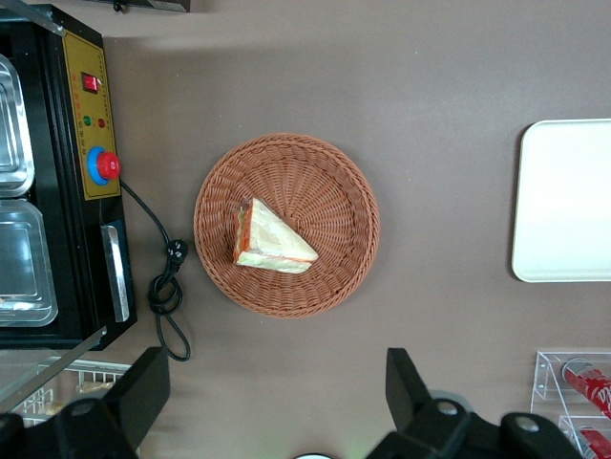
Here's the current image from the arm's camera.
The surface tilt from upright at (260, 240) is 25 deg.
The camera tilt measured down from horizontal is 80 deg.
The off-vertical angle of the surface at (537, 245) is 89 deg.
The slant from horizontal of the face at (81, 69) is 89 deg.
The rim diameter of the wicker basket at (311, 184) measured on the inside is 0.27 m.
